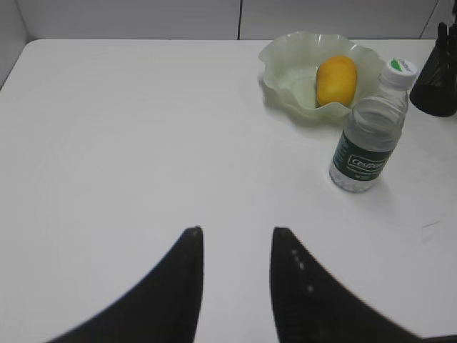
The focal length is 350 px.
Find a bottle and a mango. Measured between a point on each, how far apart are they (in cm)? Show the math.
Bottle: pixel (372, 132), depth ≈ 37.9 cm
Mango: pixel (337, 74), depth ≈ 54.1 cm
Offset across the image ≈ 10.2 cm
Depth offset = 54.1 − 37.9 = 16.2 cm
Straight-line distance = √(offset across the image² + depth offset²) = √(10.2² + 16.2²) = 19.1 cm
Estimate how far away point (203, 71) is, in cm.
61.1
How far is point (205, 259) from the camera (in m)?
0.372
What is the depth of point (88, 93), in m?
0.550
